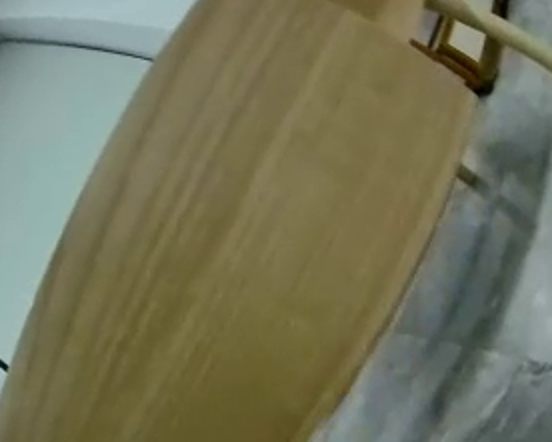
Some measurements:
point (89, 165) z-depth (metres) ... 1.3
depth reading for point (31, 113) (metres) ... 1.4
depth at point (91, 67) (metres) ... 1.5
range to point (39, 245) (metres) ... 1.2
range point (59, 85) to point (31, 113) (metres) ... 0.2
point (77, 99) distance from viewpoint (metres) ... 1.4
